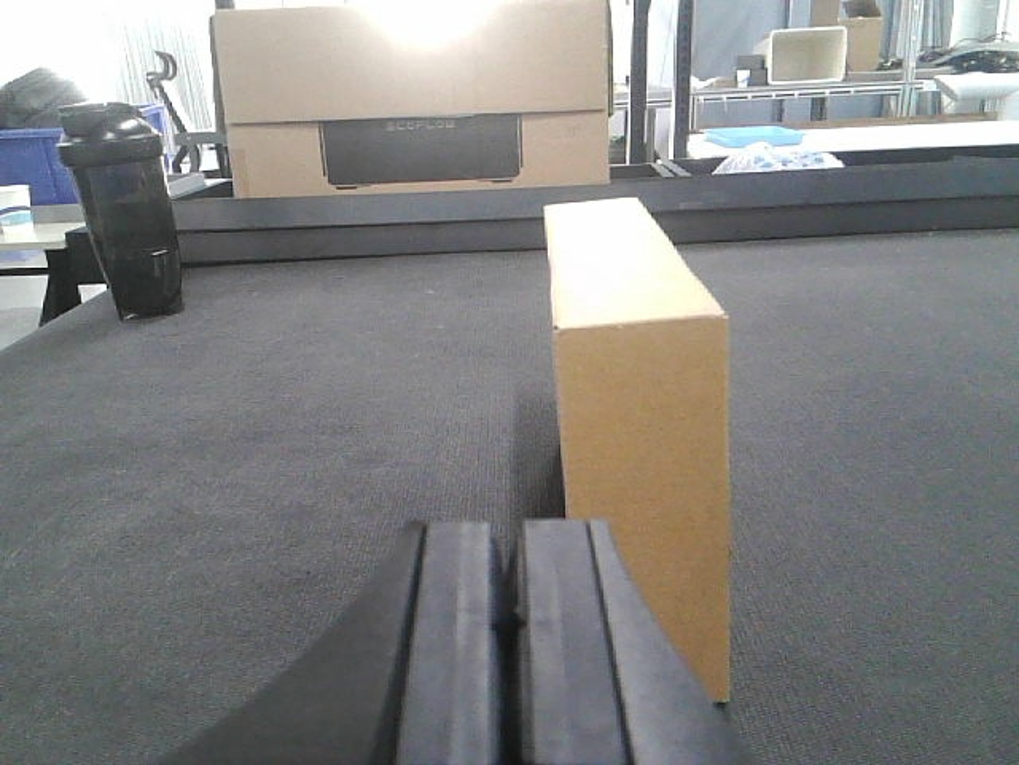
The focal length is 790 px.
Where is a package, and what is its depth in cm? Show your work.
Position in the image: (639, 333)
Opposite edges: (562, 457), (726, 446)
Apparent size = sqrt((726 - 562)^2 + (457 - 446)^2) = 164 px
Physical size ≈ 5.2 cm
Depth = focal length * physical size / apparent size = 790 * 5.2 / 164 = 25.0 cm
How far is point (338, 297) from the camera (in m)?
0.835
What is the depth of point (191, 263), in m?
0.997
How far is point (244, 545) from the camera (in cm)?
40.9
